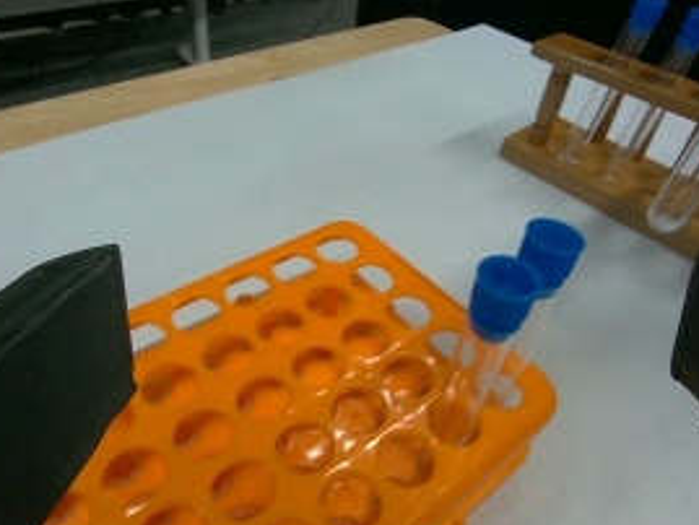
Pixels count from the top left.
<question>If the goal is to get the blue cap at pixel <508, 292> nearer the photo's vertical midline, should I tap its left or right side? Return JSON.</question>
<answer>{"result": "right"}</answer>
<question>Suppose the image is cut in two down the middle and only the right piece is saved. Is the blue cap at pixel <508, 292> in the saved piece? Return JSON.</question>
<answer>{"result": "yes"}</answer>
